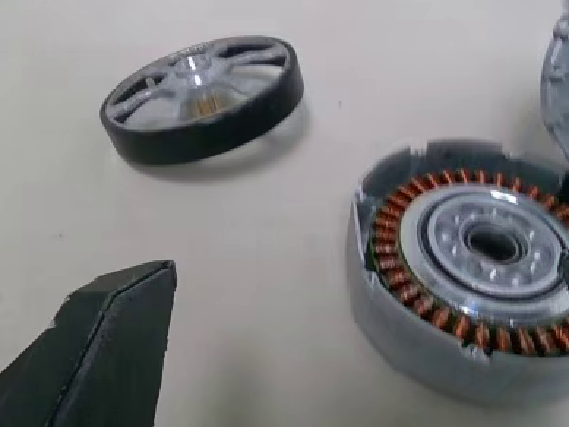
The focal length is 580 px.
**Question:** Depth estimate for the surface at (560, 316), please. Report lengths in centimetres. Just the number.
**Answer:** 13.0

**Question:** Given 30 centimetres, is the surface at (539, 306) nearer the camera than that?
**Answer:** yes

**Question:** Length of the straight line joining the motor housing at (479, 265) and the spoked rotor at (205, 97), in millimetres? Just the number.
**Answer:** 109

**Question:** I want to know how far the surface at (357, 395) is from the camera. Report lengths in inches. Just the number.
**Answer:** 6.0

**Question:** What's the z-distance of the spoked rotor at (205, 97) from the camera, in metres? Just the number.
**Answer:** 0.199

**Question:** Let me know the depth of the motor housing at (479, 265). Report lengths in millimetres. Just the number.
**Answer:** 140

